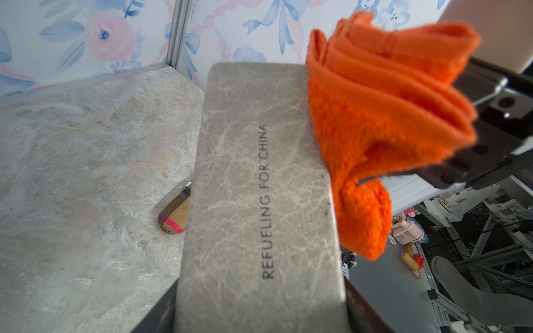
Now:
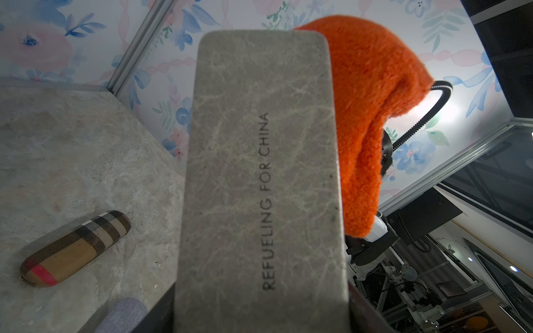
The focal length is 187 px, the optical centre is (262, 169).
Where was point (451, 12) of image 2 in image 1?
out of view
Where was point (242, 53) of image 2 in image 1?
moved
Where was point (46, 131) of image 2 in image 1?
[138, 113]
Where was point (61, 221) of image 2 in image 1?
[171, 185]
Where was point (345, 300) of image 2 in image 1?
on the gripper
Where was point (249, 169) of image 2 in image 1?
moved
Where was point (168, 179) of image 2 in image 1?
hidden
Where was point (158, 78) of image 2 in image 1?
[207, 36]
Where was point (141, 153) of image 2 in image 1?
hidden
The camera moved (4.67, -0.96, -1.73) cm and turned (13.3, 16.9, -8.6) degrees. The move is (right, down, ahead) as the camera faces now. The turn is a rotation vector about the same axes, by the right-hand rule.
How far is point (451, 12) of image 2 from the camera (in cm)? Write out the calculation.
In image 1: out of view, so can't triangulate
Estimated depth ≈ 52.5 cm
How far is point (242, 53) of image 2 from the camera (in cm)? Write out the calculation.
In image 1: it moved, so can't triangulate
Estimated depth ≈ 8.8 cm
